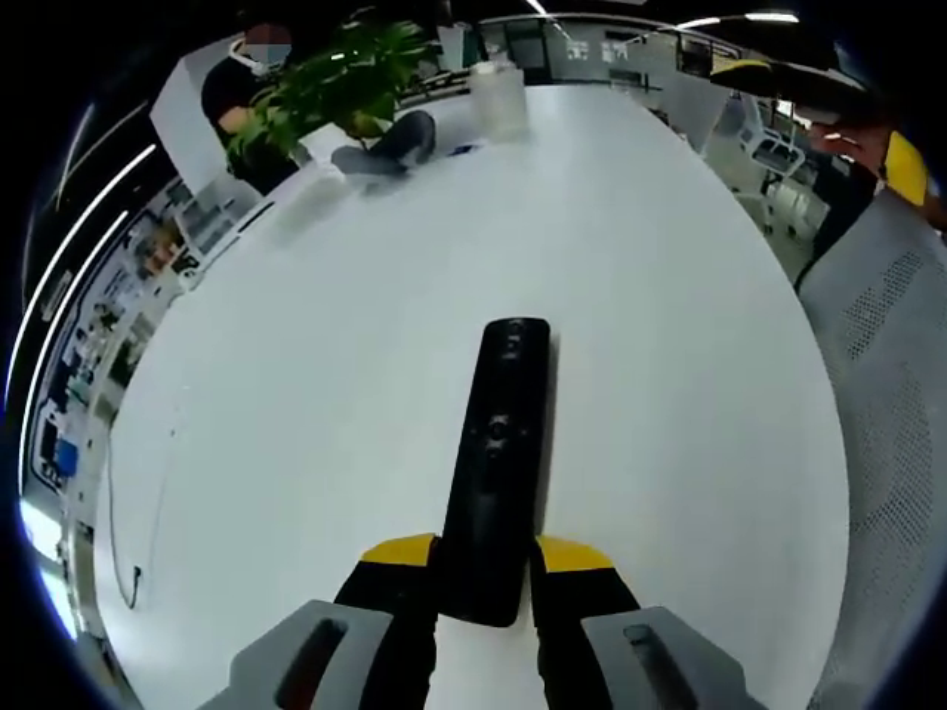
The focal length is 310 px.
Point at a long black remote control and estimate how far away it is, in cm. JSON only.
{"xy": [481, 550], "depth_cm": 10.4}
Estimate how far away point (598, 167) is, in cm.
28.7
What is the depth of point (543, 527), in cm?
12.7
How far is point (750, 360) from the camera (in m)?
0.141
